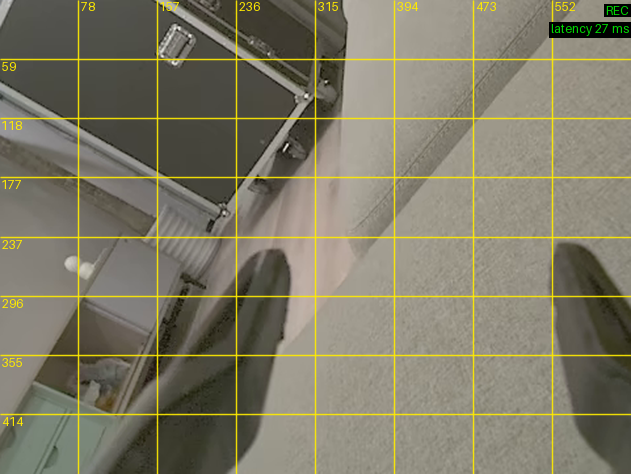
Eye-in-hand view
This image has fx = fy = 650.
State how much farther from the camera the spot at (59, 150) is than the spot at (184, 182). 0.91 m farther.
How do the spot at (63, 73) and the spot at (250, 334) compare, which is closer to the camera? The spot at (250, 334) is closer to the camera.
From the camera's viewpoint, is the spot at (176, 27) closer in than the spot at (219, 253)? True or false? True
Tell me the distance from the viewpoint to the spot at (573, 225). About 0.25 m from the camera.
